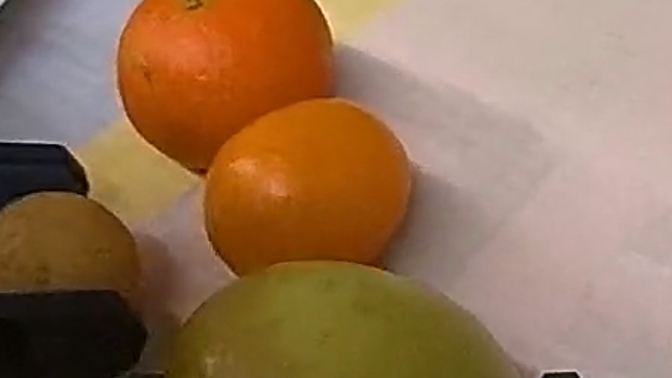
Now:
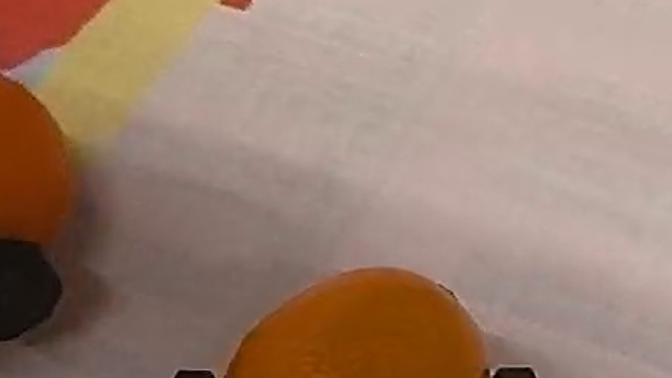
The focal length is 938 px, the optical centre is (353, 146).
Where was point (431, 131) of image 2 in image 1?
[631, 97]
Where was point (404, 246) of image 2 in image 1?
[589, 197]
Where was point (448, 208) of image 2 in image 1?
[636, 169]
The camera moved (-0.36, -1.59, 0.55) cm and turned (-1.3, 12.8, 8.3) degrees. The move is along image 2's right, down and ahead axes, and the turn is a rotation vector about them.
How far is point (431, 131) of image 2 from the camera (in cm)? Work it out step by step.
Same point in image 1: (631, 97)
Lens distortion: too large to triangulate
Depth ~ 18.3 cm
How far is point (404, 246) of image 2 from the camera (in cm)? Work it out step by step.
Same point in image 1: (589, 197)
Lens distortion: small
Corrected for the turn = (589, 197) rotated by (1.3, -12.8, -8.3) degrees = (378, 156)
Disparity in y = 156 - 246 = -90 px
Pixels from centre = 156 - 146 = 10 px
Depth = (focal length * move down - pixels from centre * move ahead) / disparity = (938 * (-1.59) - 10 * 0.55) / (-90) = (-1491.42 - 5.5) / (-90) = -1496.92 / (-90) = 16.6 cm
